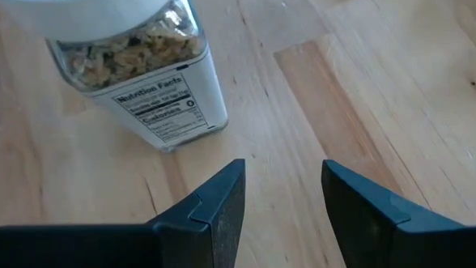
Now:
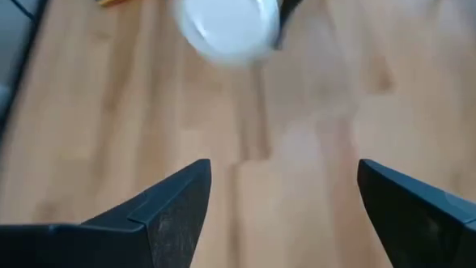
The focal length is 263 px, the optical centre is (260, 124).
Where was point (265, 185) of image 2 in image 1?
hidden
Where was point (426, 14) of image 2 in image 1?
out of view
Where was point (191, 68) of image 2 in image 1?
hidden
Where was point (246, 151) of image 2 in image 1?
hidden
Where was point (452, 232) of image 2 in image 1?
on the gripper
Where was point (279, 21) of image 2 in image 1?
moved
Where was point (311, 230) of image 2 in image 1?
[315, 219]
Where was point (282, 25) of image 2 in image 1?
moved
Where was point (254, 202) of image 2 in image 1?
hidden
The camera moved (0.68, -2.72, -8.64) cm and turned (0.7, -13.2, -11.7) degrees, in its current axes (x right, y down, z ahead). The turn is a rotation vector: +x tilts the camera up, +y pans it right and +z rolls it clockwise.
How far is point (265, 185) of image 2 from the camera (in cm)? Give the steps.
Match in image 1: hidden, so can't triangulate
Estimated depth ≈ 23.1 cm
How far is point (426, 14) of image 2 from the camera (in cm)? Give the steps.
Match in image 1: out of view, so can't triangulate
Estimated depth ≈ 27.7 cm
